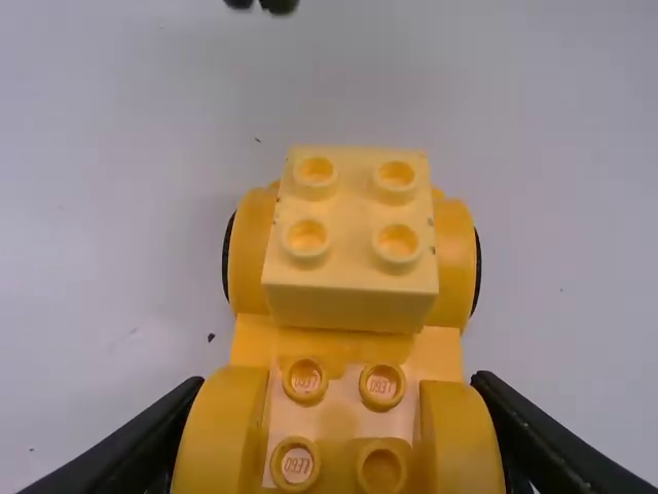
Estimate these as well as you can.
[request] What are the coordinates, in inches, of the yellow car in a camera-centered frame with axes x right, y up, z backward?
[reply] 0.9, -0.9, -3.5
